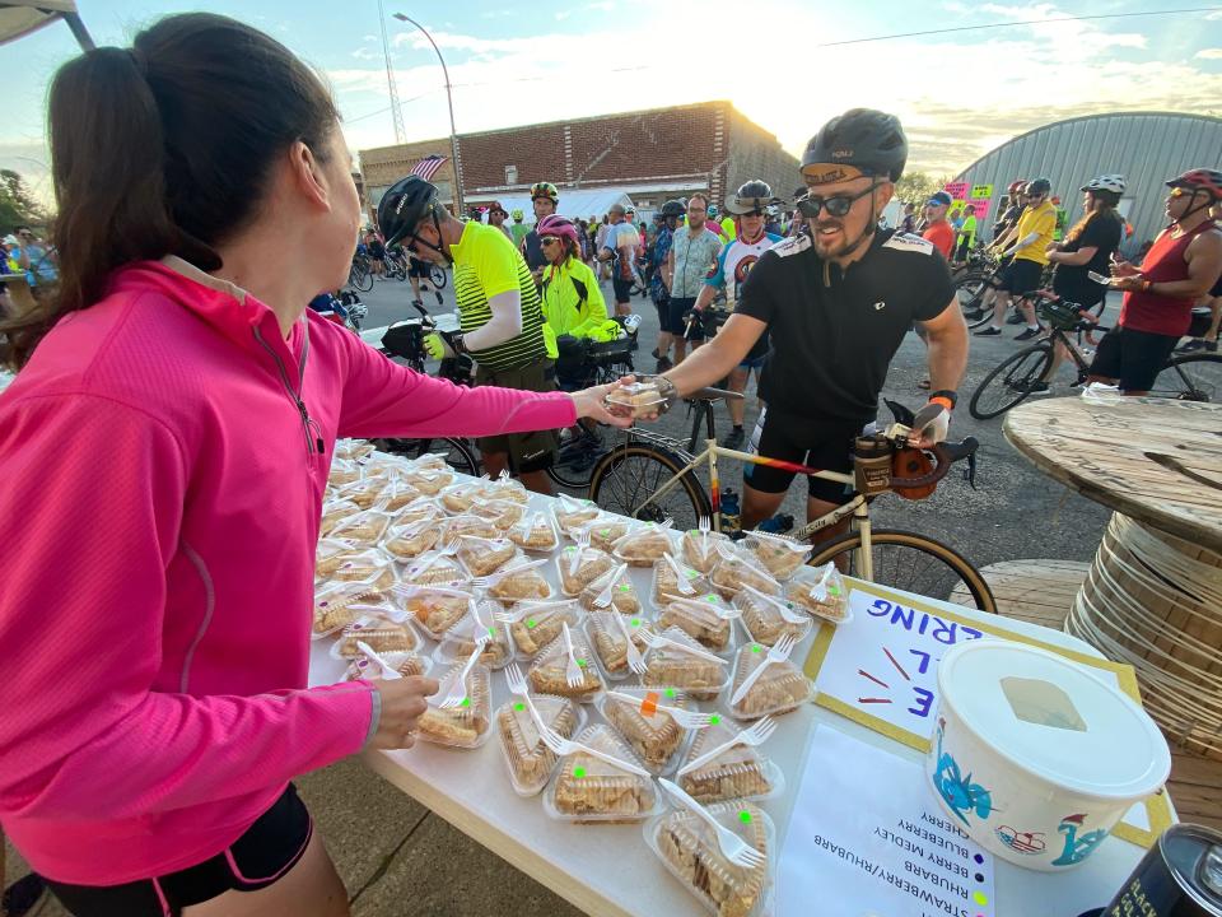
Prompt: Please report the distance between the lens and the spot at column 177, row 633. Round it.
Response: 0.55 m

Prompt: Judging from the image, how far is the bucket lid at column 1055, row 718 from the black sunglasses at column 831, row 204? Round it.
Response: 1.04 m

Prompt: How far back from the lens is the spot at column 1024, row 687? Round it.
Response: 0.66 m

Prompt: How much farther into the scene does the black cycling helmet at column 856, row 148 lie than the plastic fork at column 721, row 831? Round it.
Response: 0.66 m

